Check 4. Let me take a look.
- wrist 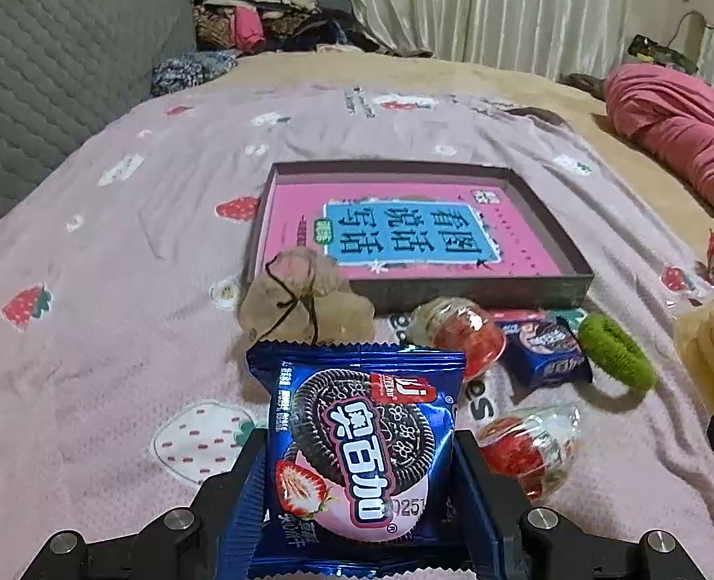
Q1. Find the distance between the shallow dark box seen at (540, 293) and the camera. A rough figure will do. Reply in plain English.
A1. The shallow dark box seen at (540, 293) sits 34 centimeters from the camera.

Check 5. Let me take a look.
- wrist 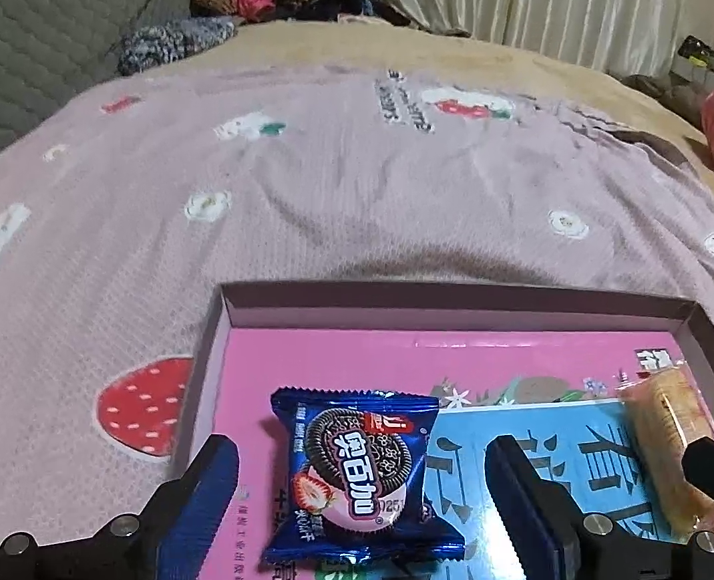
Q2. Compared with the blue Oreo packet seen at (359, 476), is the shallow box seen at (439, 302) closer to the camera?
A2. no

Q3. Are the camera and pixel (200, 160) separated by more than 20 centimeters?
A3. yes

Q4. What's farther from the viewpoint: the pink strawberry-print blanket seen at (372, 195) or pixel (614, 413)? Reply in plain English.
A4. Comparing the pink strawberry-print blanket seen at (372, 195) with pixel (614, 413), the object at greater depth is the pink strawberry-print blanket seen at (372, 195).

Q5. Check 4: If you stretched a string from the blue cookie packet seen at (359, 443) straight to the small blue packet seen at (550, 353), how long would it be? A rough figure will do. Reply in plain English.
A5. A straight line from the blue cookie packet seen at (359, 443) to the small blue packet seen at (550, 353) would be 21 centimeters long.

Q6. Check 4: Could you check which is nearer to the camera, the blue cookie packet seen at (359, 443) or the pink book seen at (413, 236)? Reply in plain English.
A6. Of the blue cookie packet seen at (359, 443) and the pink book seen at (413, 236), the lower depth value goes to the blue cookie packet.

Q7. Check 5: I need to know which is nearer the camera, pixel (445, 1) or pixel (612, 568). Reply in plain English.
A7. Of pixel (612, 568) and pixel (445, 1), the one nearer the lens is pixel (612, 568).

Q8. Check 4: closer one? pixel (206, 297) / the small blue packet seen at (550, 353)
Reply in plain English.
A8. Between pixel (206, 297) and the small blue packet seen at (550, 353), the one closer to the camera is the small blue packet seen at (550, 353).

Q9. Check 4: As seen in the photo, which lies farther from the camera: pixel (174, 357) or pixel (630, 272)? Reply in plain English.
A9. In terms of distance to the camera, between pixel (174, 357) and pixel (630, 272) the larger belongs to pixel (630, 272).

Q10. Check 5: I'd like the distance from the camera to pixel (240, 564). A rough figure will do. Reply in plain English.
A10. Pixel (240, 564) lies at roughly 13 centimeters from the camera.

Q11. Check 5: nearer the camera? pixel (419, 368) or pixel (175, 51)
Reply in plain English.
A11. Depth-wise, of pixel (419, 368) and pixel (175, 51), the nearer is pixel (419, 368).

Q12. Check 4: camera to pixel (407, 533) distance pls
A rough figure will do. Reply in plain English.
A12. Seen from the camera, pixel (407, 533) lies at a depth of 9 centimeters.

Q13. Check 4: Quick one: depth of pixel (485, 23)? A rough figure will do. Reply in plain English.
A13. Relative to the camera, pixel (485, 23) sits at a depth of 221 centimeters.

